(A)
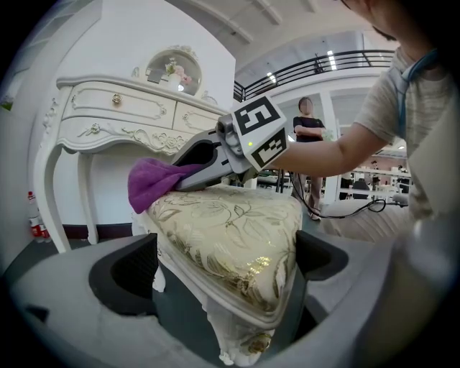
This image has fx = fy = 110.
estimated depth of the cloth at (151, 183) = 0.13 m
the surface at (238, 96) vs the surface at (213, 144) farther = the surface at (238, 96)
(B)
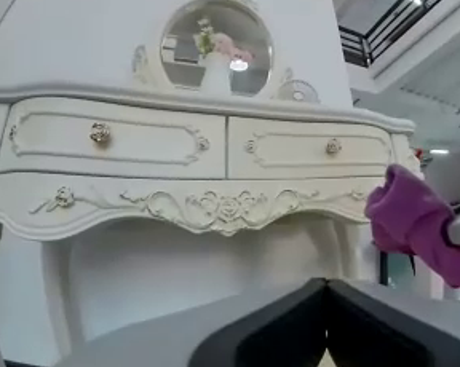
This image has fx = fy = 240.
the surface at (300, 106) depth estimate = 0.45 m
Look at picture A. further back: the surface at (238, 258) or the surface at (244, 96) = the surface at (244, 96)
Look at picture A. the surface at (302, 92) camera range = 1.74 m
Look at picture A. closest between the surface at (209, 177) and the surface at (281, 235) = the surface at (281, 235)
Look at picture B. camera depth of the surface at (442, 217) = 0.14 m
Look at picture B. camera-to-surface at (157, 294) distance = 0.74 m
